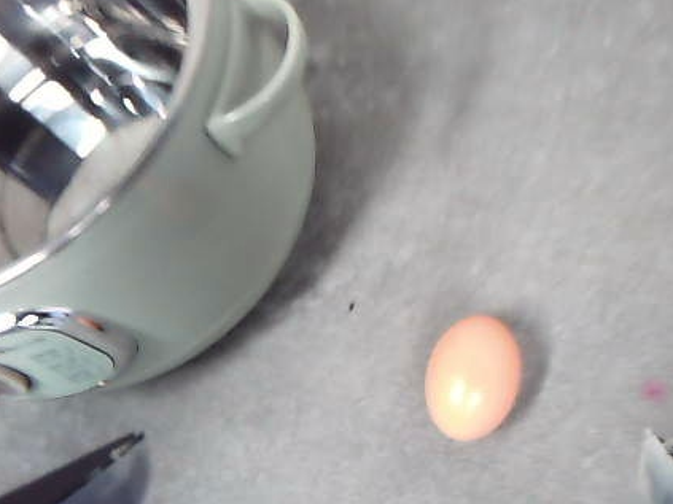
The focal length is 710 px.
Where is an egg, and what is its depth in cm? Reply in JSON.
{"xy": [474, 364], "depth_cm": 31.9}
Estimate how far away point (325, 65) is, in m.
0.447
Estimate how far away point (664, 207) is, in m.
0.358
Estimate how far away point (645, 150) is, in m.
0.372
